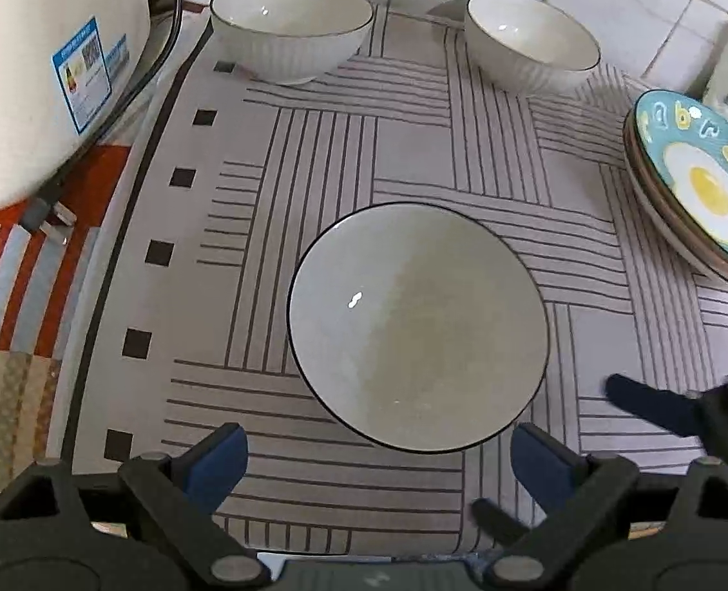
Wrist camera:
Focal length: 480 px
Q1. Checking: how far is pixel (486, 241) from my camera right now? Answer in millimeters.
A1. That's 227 mm.

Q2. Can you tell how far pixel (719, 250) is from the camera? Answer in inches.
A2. I'd say 10.4 in.

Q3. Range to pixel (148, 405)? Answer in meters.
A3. Roughly 0.224 m.

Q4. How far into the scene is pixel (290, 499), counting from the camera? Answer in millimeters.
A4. That's 214 mm.

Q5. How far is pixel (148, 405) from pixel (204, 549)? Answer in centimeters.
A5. Straight line: 18.3 cm.

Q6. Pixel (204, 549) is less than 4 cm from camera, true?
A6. No

